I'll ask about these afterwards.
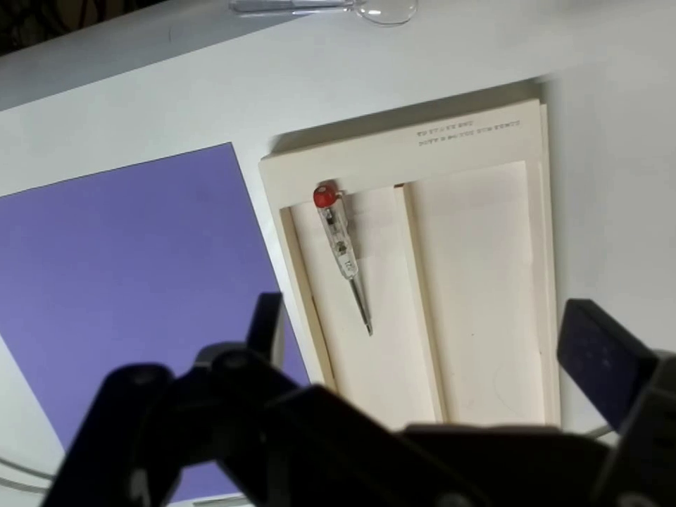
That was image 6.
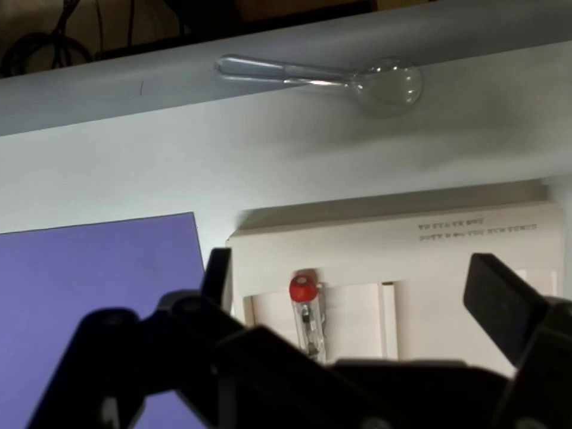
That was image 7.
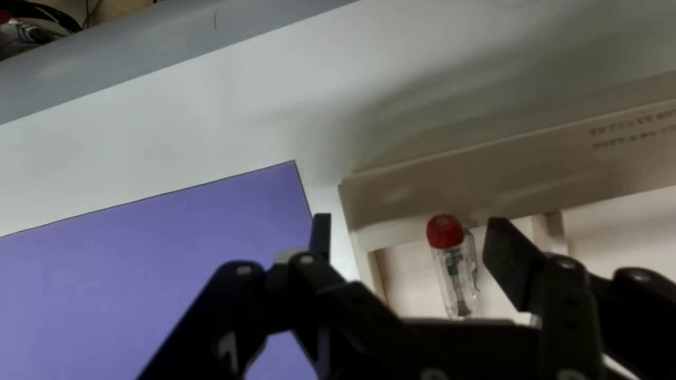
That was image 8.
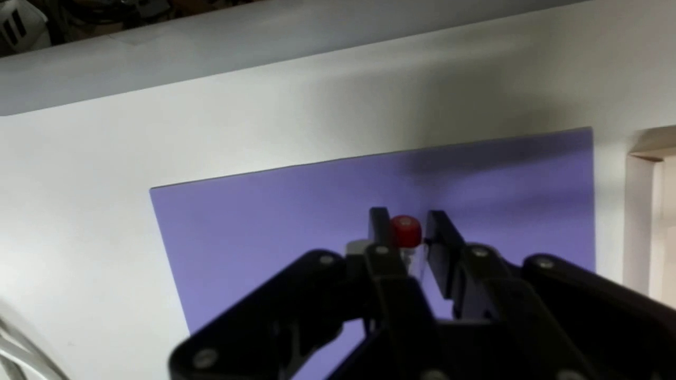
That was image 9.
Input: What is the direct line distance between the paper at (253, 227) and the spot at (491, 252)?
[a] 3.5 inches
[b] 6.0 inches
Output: b
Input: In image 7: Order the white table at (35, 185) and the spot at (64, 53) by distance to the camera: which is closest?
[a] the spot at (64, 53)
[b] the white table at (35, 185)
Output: b
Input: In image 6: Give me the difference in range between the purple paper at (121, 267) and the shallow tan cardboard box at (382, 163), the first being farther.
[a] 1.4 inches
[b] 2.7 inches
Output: b
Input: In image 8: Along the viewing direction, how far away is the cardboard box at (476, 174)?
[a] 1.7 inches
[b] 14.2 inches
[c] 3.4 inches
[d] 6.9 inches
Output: d
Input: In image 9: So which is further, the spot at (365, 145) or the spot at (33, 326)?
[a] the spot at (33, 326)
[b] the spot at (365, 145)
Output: a
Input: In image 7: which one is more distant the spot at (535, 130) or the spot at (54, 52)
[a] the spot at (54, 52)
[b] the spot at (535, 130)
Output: a
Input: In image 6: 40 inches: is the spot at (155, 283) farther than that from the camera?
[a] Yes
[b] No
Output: b
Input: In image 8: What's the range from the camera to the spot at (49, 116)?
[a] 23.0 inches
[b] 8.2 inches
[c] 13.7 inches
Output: b
